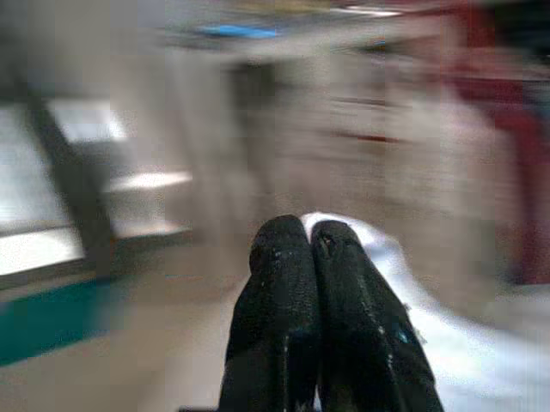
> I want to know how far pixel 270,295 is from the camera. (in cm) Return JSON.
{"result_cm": 6.4}
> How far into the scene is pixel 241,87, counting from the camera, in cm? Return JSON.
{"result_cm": 91.5}
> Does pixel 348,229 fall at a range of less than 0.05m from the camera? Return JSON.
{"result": false}
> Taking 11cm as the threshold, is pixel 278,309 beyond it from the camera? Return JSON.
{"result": false}
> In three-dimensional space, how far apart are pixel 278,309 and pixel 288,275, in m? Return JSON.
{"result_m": 0.008}
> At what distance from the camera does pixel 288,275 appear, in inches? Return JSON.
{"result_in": 2.7}
